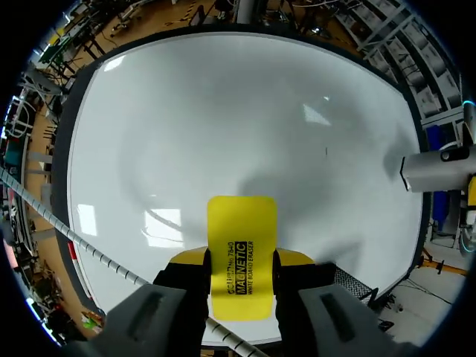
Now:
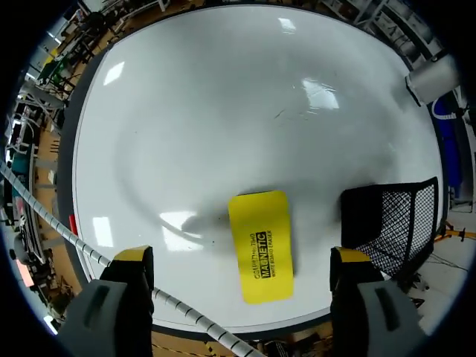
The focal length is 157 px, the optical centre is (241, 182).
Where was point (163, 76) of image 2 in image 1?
[146, 139]
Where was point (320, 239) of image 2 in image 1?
hidden
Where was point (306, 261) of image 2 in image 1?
hidden
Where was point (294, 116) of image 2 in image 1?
hidden
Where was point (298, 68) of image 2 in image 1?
[286, 149]
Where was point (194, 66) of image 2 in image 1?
[177, 134]
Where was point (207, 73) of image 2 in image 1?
[189, 149]
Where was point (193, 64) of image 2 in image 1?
[176, 131]
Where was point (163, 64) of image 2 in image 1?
[146, 119]
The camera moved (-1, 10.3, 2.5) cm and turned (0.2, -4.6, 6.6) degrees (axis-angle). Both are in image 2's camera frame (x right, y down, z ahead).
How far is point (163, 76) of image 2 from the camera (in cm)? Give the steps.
Same point in image 1: (146, 139)
Lens distortion: too large to triangulate
Depth by eye ≈ 15.9 cm
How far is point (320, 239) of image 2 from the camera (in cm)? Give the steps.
Same point in image 1: hidden, so can't triangulate
Depth by eye ≈ 14.8 cm
